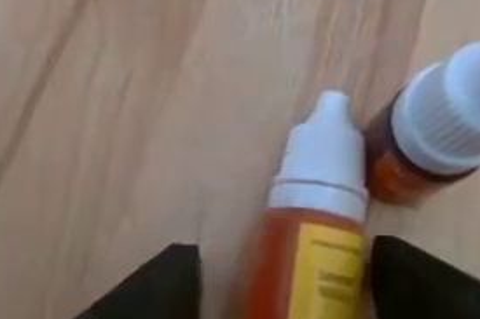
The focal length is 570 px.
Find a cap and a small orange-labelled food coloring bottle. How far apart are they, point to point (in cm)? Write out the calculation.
Cap: at (318, 183), depth ≈ 9.8 cm
Small orange-labelled food coloring bottle: at (306, 260), depth ≈ 9.4 cm
Difference across the image ≈ 1.3 cm
Depth difference = 9.8 - 9.4 = 0.4 cm
Total distance = √(difference across the image² + depth difference²) = √(1.3² + 0.4²) = 1.4 cm
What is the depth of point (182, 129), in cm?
11.0
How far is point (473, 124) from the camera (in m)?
0.08
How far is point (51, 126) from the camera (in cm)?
10.9
